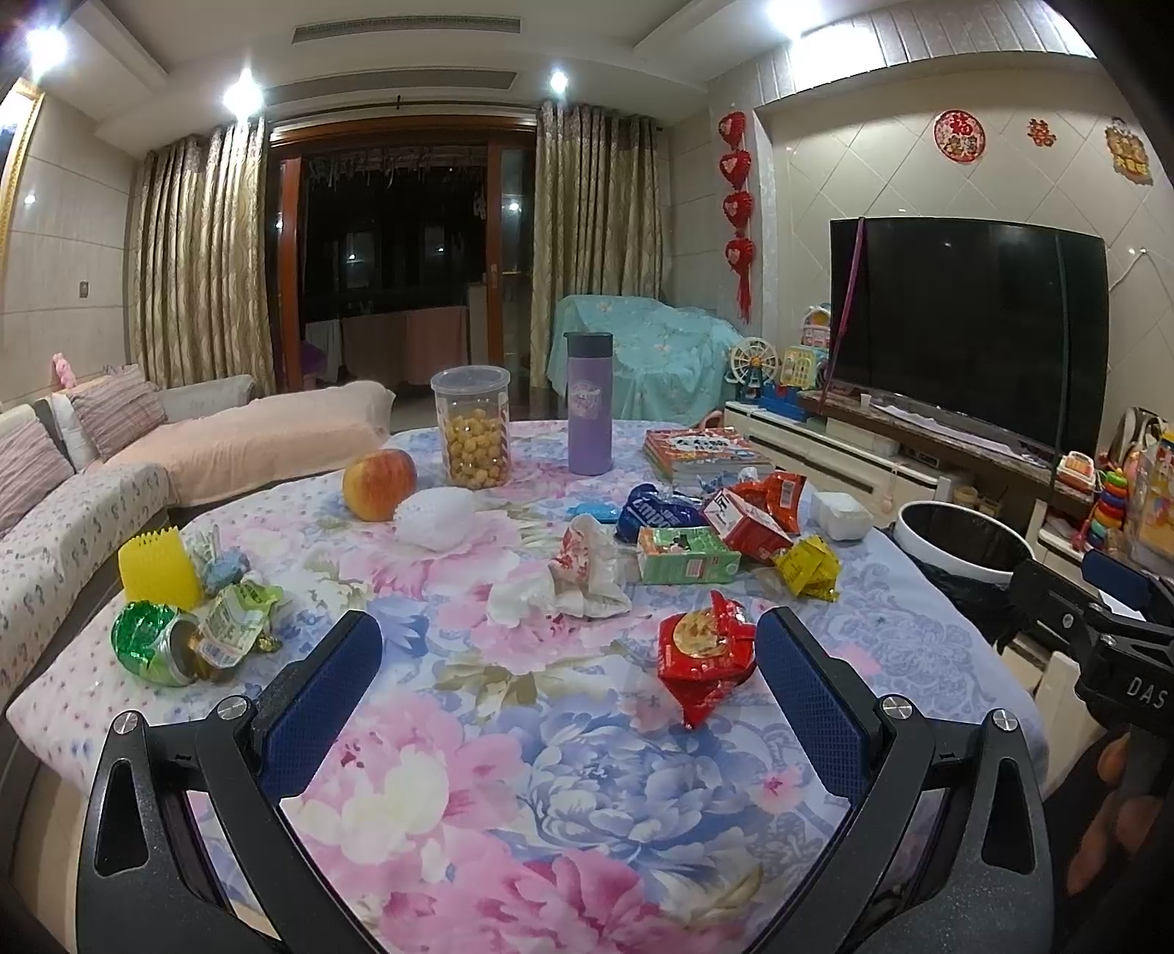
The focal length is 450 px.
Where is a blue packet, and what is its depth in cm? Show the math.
Position in the image: (657, 508)
Endpoints: (617, 518), (690, 500)
Apparent size = sqrt((690 - 617)**2 + (518 - 500)**2) = 75 px
Actual size ~ 7.3 cm
Distance from the camera = focal length * actual size / apparent size = 450 * 7.3 / 75 = 43.8 cm
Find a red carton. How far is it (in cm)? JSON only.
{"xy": [745, 523], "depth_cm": 35.1}
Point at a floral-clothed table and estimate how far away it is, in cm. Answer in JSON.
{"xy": [558, 771], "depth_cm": 20.8}
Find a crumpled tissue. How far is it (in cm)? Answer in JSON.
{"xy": [566, 587], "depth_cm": 32.7}
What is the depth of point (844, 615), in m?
0.31
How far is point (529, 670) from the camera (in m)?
0.29
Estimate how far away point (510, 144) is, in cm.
238.0
